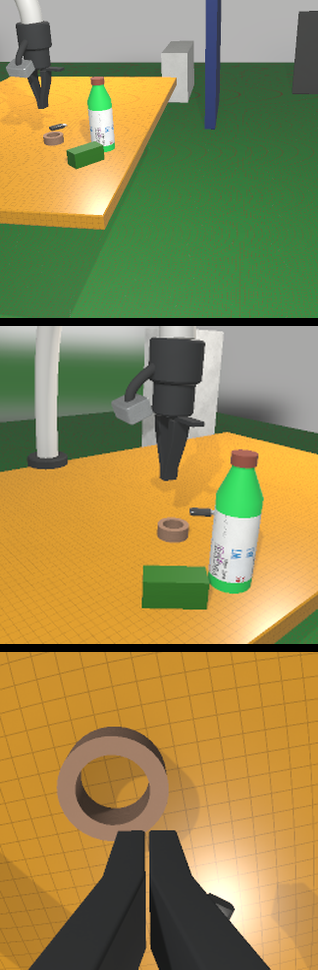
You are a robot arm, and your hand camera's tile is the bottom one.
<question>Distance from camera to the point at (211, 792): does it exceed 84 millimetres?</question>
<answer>Yes.</answer>
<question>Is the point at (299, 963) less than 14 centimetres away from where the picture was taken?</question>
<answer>No.</answer>
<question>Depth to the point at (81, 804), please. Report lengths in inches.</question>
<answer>7.1 inches.</answer>
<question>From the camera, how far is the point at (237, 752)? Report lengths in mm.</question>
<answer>190 millimetres.</answer>
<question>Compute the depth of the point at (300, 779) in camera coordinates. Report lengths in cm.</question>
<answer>19.7 centimetres.</answer>
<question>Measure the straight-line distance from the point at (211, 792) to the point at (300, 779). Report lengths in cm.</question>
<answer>4.5 centimetres.</answer>
